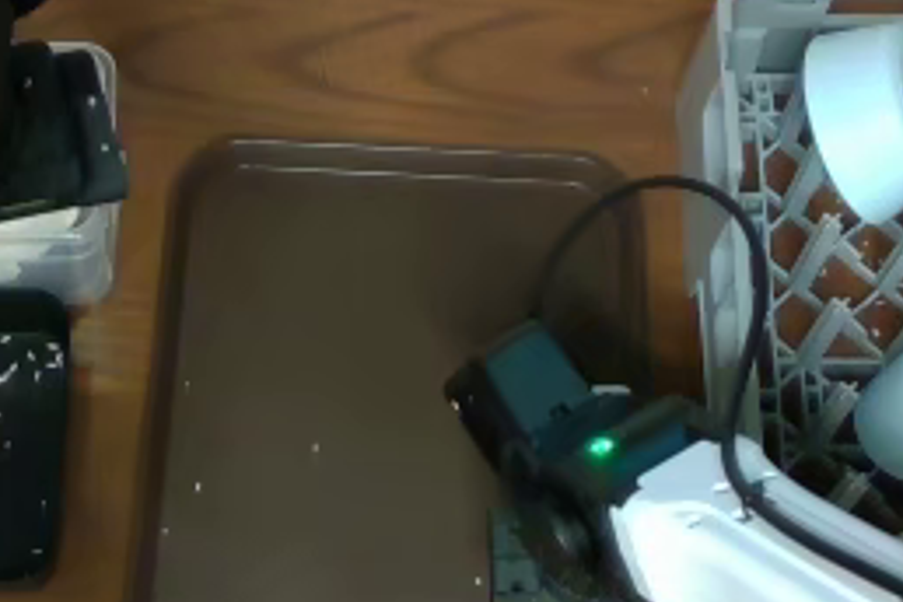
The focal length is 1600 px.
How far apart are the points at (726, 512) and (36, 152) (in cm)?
31.8
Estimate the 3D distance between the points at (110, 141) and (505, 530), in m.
0.292
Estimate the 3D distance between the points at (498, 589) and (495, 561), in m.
0.015
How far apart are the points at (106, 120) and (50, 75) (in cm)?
3.4
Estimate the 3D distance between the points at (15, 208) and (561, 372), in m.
0.252
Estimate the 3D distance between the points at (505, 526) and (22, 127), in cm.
32.6
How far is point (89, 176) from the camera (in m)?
0.693
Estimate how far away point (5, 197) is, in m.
0.668
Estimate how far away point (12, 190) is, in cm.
66.8
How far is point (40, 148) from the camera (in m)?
0.670
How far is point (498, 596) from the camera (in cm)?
83.1
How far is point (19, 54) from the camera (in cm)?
67.0
